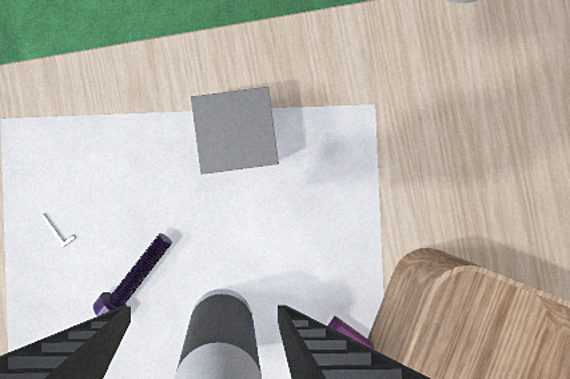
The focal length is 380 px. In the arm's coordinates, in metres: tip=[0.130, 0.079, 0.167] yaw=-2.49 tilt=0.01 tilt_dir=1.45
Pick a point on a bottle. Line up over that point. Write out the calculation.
Bottle: pixel (219, 354)
Spot straight below the gripper: (219, 230)
Error right in the picture ~ 0.004 m
Error up in the picture ~ -0.056 m
Picture right, in the arm's axes = (cos(yaw), sin(yaw)) = (cos(-2.49), sin(-2.49)) = (-0.795, -0.606)
Picture up, in the arm's axes = (-sin(yaw), cos(yaw)) = (0.606, -0.795)
Move = error right * picture right + error up * picture up = 0.004 * (-0.795, -0.606) + (-0.056) * (0.606, -0.795) = (-0.037, 0.042) m
Goal = tip + move = (0.130, 0.079) + (-0.037, 0.042) = (0.093, 0.121) m
Length of the move = sqrt((-0.037)**2 + 0.042**2) = 0.056 m
Lined up before moving (within 0.02 m)? 0.056 >= 0.02, so no
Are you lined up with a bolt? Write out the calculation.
Bolt: pixel (132, 276)
Spot straight below the gripper: (219, 230)
Error right in the picture ~ -0.076 m
Error up in the picture ~ -0.037 m
Picture right, in the arm's axes = (cos(yaw), sin(yaw)) = (cos(-2.49), sin(-2.49)) = (-0.795, -0.606)
Picture up, in the arm's axes = (-sin(yaw), cos(yaw)) = (0.606, -0.795)
Move = error right * picture right + error up * picture up = -0.076 * (-0.795, -0.606) + (-0.037) * (0.606, -0.795) = (0.038, 0.075) m
Goal = tip + move = (0.130, 0.079) + (0.038, 0.075) = (0.168, 0.154) m
Length of the move = sqrt(0.038**2 + 0.075**2) = 0.084 m
Lined up (within 0.02 m)? 0.084 >= 0.02, so no
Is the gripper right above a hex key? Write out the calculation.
Hex key: pixel (56, 232)
Spot straight below the gripper: (219, 230)
Error right in the picture ~ -0.151 m
Error up in the picture ~ 0.000 m
Picture right, in the arm's axes = (cos(yaw), sin(yaw)) = (cos(-2.49), sin(-2.49)) = (-0.795, -0.606)
Picture up, in the arm's axes = (-sin(yaw), cos(yaw)) = (0.606, -0.795)
Move = error right * picture right + error up * picture up = -0.151 * (-0.795, -0.606) + 0.000 * (0.606, -0.795) = (0.120, 0.092) m
Goal = tip + move = (0.130, 0.079) + (0.120, 0.092) = (0.250, 0.171) m
Length of the move = sqrt(0.120**2 + 0.092**2) = 0.151 m
Lined up (within 0.02 m)? 0.151 >= 0.02, so no
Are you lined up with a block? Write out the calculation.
Block: pixel (234, 130)
Spot straight below the gripper: (219, 230)
Error right in the picture ~ 0.014 m
Error up in the picture ~ 0.090 m
Picture right, in the arm's axes = (cos(yaw), sin(yaw)) = (cos(-2.49), sin(-2.49)) = (-0.795, -0.606)
Picture up, in the arm's axes = (-sin(yaw), cos(yaw)) = (0.606, -0.795)
Move = error right * picture right + error up * picture up = 0.014 * (-0.795, -0.606) + 0.090 * (0.606, -0.795) = (0.043, -0.080) m
Goal = tip + move = (0.130, 0.079) + (0.043, -0.080) = (0.173, -0.001) m
Length of the move = sqrt(0.043**2 + (-0.080)**2) = 0.091 m
Lined up (within 0.02 m)? 0.091 >= 0.02, so no
